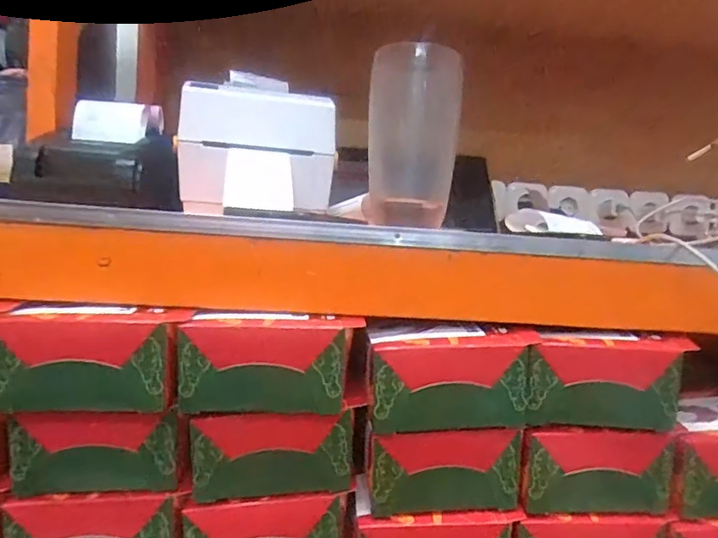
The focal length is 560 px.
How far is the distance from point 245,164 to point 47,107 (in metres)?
0.290

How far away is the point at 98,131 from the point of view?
657mm

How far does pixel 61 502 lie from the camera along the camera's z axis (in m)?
0.388

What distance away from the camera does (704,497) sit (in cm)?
40.0

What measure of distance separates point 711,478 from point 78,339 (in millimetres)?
453

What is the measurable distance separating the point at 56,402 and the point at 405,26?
3.170 feet

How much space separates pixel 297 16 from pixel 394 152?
2.220 ft

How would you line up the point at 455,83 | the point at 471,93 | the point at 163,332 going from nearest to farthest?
the point at 163,332, the point at 455,83, the point at 471,93

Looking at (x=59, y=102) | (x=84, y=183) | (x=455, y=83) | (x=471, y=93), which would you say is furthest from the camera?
(x=471, y=93)

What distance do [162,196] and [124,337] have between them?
0.274m

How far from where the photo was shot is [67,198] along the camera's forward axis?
591 millimetres

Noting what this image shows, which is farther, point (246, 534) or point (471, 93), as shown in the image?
point (471, 93)

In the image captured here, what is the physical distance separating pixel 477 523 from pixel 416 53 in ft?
1.272

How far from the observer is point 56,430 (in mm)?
383

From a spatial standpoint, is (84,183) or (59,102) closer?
(84,183)

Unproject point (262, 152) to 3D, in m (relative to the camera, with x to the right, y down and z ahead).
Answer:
(-0.104, -0.126, 0.602)

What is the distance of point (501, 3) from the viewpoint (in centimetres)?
102.0

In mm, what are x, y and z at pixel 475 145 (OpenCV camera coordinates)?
(261, -276, 1233)

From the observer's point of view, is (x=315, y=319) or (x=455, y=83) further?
(x=455, y=83)

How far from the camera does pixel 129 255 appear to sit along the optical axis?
393 millimetres

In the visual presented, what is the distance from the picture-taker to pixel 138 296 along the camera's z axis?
15.52 inches

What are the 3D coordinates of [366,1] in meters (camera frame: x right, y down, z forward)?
(0.015, -0.522, 1.082)

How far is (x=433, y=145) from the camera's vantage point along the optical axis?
0.510 meters
